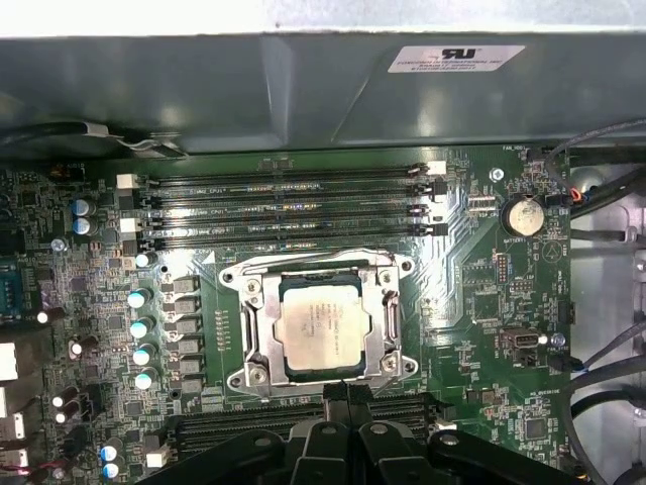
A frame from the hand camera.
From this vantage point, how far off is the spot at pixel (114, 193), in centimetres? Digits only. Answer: 20.3
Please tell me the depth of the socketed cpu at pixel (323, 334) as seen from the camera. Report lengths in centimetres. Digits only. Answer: 21.0
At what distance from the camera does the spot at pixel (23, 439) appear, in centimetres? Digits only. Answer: 19.3
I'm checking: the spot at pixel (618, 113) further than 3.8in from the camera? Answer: yes
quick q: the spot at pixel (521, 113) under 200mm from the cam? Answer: yes
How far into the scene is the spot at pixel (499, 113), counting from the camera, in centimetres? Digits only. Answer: 16.1
